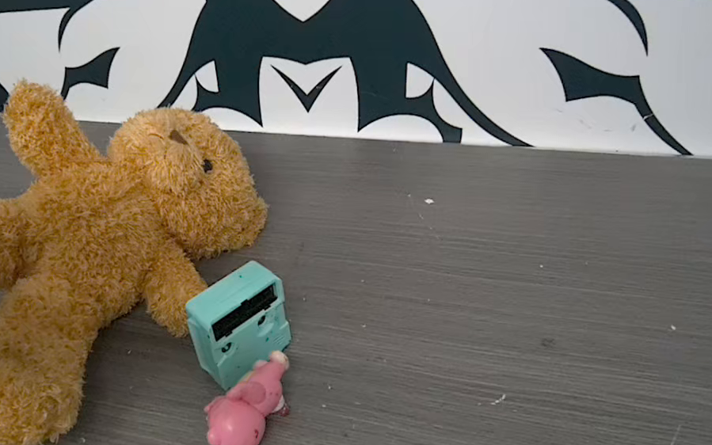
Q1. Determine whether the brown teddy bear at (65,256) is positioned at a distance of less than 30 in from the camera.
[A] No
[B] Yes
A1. [B]

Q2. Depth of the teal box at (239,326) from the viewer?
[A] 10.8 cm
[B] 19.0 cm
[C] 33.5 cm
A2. [C]

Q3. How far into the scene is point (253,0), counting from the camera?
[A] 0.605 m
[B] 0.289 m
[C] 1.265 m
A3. [A]

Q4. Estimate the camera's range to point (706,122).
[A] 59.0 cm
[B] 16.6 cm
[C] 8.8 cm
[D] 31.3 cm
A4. [A]

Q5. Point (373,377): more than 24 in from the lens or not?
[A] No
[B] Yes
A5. [A]

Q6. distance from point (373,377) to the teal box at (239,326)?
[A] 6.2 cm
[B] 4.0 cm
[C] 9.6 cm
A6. [C]

